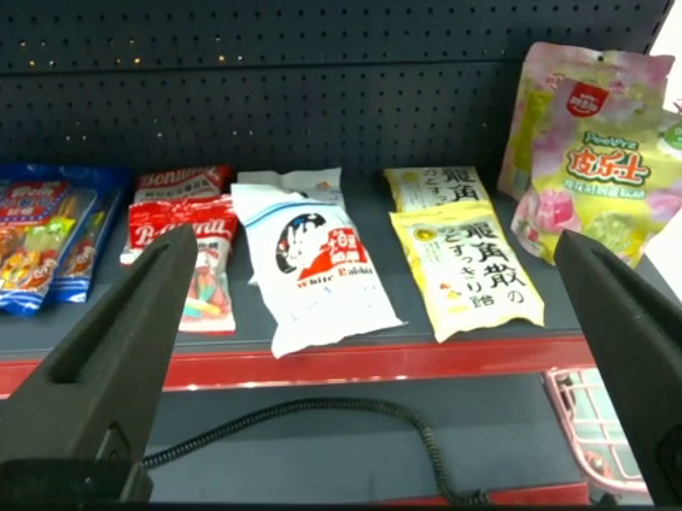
Prompt: Not the pixel distance, the real one: how far is pixel (418, 374) from pixel (596, 39)?
A) 26.2 centimetres
B) 43.2 centimetres
Response: B

Prompt: camera to pixel (418, 374) distance pls
A) 45.6 centimetres
B) 28.2 centimetres
C) 119.3 centimetres
D) 73.8 centimetres
Response: A

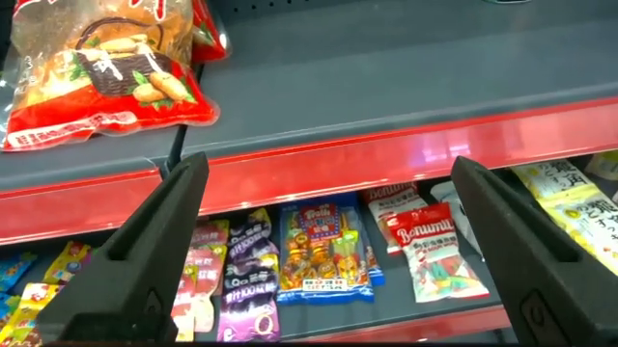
Prompt: Not the pixel distance, the real one: how far is pixel (63, 297) from pixel (291, 53)?
A) 30.4 centimetres
B) 46.6 centimetres
C) 71.5 centimetres
D) 19.8 centimetres
Response: A

Prompt: camera to pixel (63, 297) distance pls
A) 6.7 centimetres
B) 14.1 centimetres
Response: A

